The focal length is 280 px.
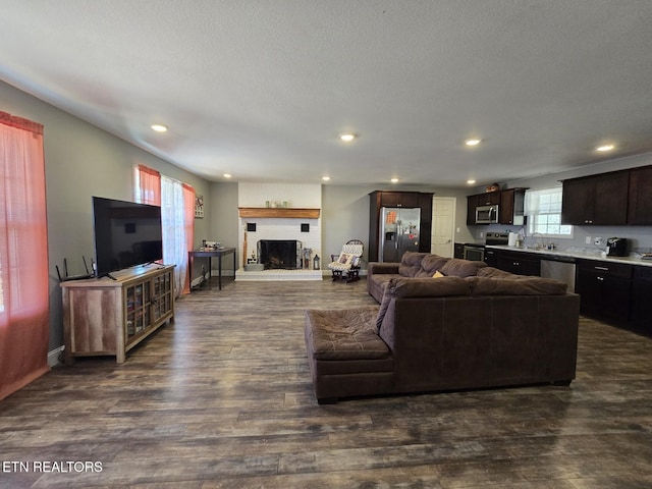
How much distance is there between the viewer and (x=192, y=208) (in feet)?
18.0

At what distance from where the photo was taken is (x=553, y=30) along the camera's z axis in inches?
57.5

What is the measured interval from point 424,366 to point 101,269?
9.99 ft

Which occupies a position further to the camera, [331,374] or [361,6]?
[331,374]

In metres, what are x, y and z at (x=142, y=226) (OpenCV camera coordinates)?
(-2.21, -0.21, 3.33)

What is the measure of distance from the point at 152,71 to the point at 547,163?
5.52 meters

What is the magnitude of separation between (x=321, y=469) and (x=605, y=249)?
563cm

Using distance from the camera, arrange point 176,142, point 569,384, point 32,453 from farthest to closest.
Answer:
1. point 176,142
2. point 569,384
3. point 32,453

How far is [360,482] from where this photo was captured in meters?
1.43

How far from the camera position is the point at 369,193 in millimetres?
7441

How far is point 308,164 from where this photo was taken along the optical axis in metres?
4.75

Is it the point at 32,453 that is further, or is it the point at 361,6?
the point at 32,453

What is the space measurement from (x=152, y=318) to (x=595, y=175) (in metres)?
6.69

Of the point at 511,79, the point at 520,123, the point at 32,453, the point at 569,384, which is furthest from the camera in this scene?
the point at 520,123

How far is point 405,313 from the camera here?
6.87ft

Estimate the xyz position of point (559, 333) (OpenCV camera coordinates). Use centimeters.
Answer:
(193, 73, 228)

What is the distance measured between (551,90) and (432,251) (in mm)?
5996

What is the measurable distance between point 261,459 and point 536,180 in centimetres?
685

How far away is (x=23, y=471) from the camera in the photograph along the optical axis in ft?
4.86

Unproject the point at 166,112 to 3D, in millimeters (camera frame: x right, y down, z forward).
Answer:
(-1508, -1248, 2619)

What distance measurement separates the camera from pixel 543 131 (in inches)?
119

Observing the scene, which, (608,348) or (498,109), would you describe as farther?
(608,348)

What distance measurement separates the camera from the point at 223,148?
12.5 feet
